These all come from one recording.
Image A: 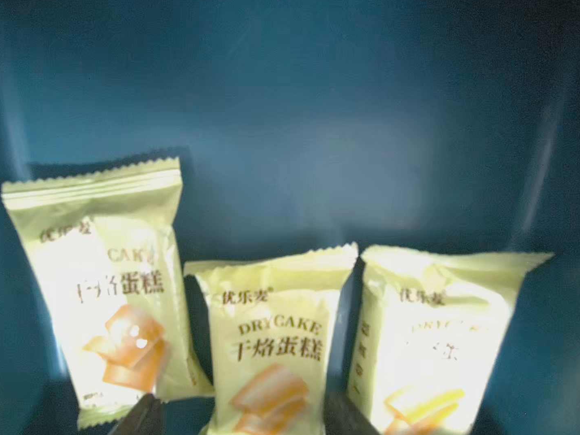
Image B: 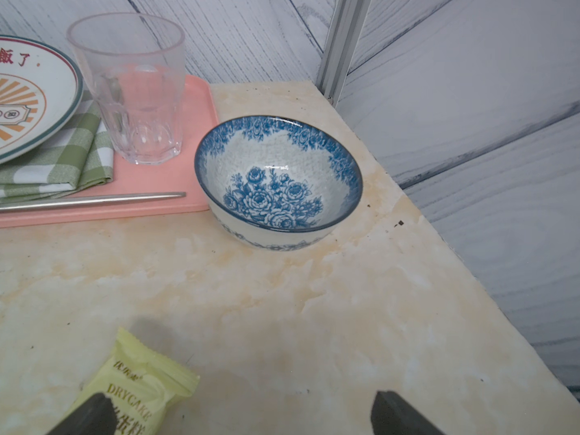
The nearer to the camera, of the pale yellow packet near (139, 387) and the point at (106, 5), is the pale yellow packet near (139, 387).
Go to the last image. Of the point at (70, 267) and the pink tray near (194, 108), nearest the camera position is the point at (70, 267).
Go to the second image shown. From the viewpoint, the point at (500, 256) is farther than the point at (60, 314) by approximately 5.6 inches.
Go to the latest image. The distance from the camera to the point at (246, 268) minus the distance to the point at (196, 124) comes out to -3.8 inches.
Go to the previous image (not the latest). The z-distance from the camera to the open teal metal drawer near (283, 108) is 4.2 inches.
